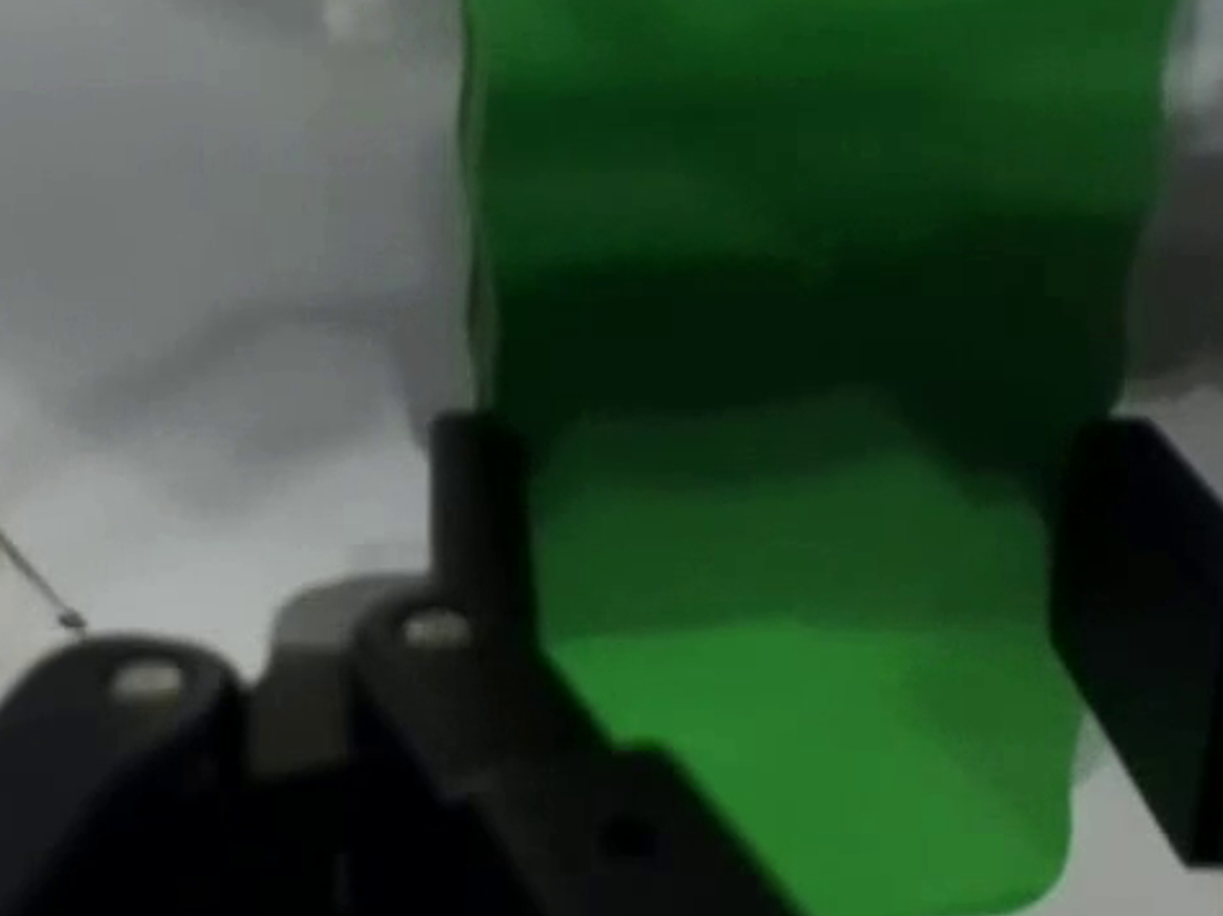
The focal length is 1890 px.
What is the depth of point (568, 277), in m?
0.159
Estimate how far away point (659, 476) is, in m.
0.166
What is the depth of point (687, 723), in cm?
17.5
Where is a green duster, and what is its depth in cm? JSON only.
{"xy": [826, 86], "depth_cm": 15.4}
